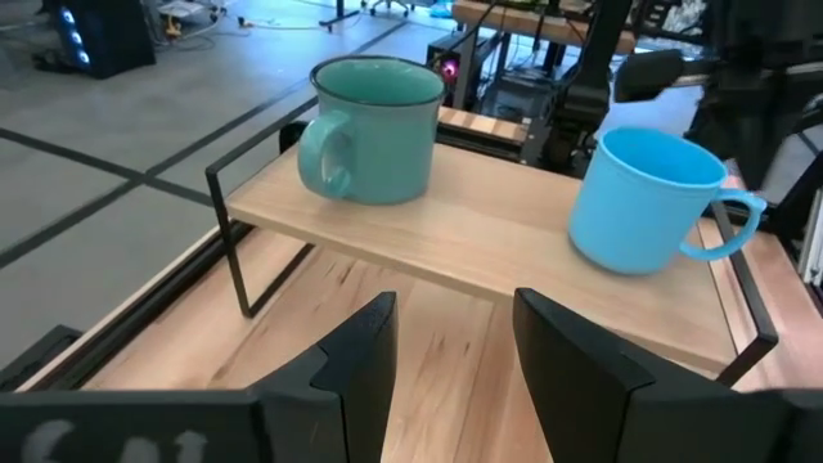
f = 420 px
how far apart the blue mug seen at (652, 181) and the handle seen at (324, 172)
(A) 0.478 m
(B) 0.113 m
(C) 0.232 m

C

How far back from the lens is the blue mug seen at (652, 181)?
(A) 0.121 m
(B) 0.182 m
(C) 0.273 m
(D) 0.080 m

C

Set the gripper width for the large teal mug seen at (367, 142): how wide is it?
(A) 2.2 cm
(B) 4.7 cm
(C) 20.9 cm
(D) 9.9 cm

D

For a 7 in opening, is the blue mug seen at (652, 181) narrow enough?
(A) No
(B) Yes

B

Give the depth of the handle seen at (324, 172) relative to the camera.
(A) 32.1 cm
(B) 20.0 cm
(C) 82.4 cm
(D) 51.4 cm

A

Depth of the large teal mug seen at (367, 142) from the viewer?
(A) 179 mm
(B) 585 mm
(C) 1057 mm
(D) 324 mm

D

